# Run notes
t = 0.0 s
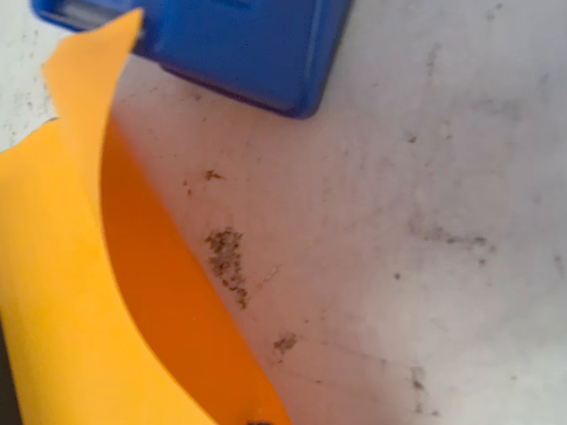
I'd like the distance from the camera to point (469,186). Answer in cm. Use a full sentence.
The camera's distance to point (469,186) comes out to 13 cm.

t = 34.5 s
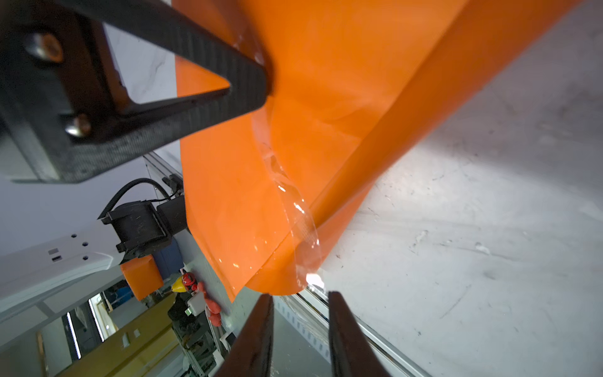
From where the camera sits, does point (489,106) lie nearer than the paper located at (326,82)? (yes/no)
No

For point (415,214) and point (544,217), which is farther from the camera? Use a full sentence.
Depth comparison of point (415,214) and point (544,217): the farther is point (415,214).

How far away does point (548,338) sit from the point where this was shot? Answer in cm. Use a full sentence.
Point (548,338) is at a depth of 12 cm.

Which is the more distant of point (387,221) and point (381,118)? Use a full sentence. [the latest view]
In terms of distance to the camera, between point (387,221) and point (381,118) the larger belongs to point (387,221).

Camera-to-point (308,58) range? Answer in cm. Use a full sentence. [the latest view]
Measured from the camera, point (308,58) is 7 cm away.

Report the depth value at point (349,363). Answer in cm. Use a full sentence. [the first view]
The distance from the camera to point (349,363) is 15 cm.

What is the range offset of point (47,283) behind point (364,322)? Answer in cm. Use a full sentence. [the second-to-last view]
Measured from the camera, point (47,283) sits behind point (364,322) by 6 cm.

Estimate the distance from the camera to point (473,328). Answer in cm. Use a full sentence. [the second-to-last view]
From where the picture was taken, point (473,328) is about 13 cm away.

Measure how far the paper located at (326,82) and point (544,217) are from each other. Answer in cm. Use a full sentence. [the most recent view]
Measured point to point, the paper located at (326,82) and point (544,217) are 13 cm apart.

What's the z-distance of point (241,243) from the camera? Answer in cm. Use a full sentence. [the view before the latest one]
The distance from the camera to point (241,243) is 16 cm.

